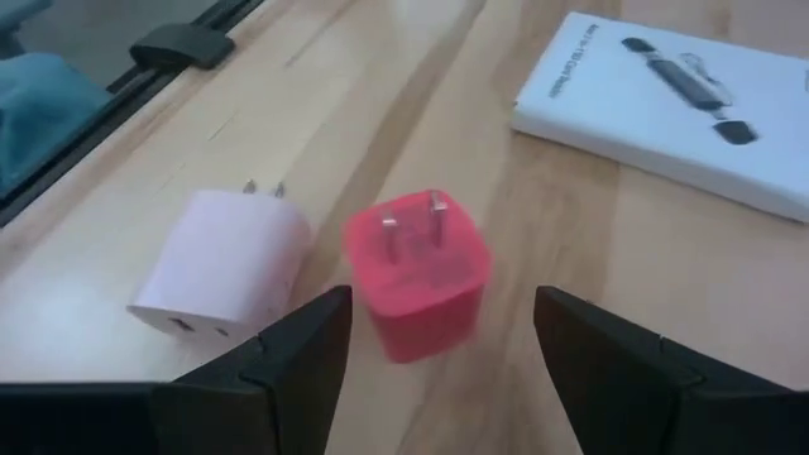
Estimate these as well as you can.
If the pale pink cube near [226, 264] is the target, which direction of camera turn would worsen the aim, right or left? right
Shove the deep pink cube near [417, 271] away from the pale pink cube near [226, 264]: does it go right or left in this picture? right
